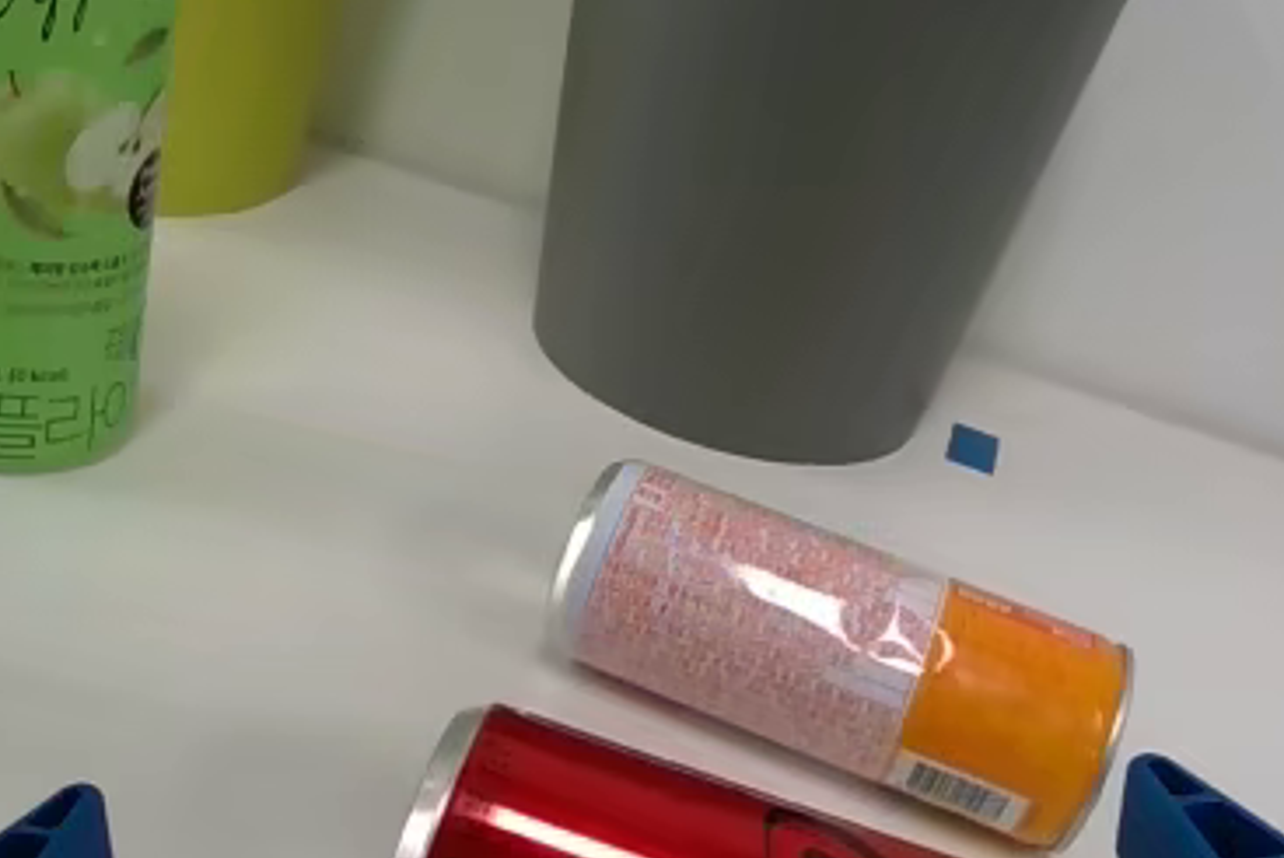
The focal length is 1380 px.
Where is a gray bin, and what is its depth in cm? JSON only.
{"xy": [816, 47], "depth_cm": 40.6}
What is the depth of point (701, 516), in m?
0.330
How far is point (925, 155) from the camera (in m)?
0.426
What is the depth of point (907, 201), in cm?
43.4
